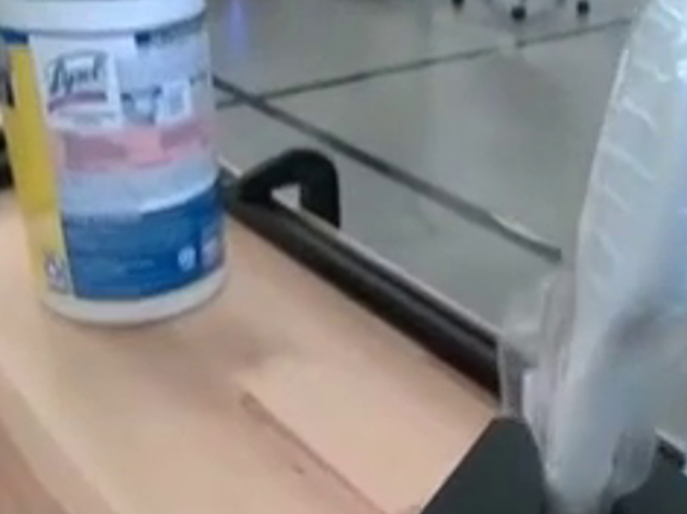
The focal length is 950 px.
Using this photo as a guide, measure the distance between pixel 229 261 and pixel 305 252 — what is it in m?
0.05

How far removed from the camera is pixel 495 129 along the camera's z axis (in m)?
3.34

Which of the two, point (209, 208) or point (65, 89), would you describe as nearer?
point (65, 89)

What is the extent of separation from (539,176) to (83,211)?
2.61 metres

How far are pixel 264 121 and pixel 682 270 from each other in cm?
339.3

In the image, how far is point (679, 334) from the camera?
0.264ft

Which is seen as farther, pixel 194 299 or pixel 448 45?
pixel 448 45

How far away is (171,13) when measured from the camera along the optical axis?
1.568ft

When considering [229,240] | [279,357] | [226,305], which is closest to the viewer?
[279,357]

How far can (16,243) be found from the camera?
0.64 m

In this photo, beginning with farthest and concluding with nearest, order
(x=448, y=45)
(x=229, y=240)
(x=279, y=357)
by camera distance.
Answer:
(x=448, y=45) > (x=229, y=240) > (x=279, y=357)

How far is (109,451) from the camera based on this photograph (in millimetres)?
448

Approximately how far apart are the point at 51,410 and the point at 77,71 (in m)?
0.16

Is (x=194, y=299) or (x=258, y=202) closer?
(x=194, y=299)

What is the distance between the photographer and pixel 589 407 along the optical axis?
8.4 cm

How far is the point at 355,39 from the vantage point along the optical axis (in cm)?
433.0

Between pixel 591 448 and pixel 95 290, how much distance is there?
469mm

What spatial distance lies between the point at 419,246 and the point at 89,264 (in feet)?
6.81

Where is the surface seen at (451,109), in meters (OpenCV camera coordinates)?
(0.412, -0.547, 3.550)

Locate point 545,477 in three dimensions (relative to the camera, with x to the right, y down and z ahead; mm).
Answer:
(19, 21, 87)

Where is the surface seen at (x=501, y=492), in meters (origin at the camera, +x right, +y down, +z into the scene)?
(0.014, 0.021, 0.083)

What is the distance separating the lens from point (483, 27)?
14.942 feet

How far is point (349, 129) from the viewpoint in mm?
3364
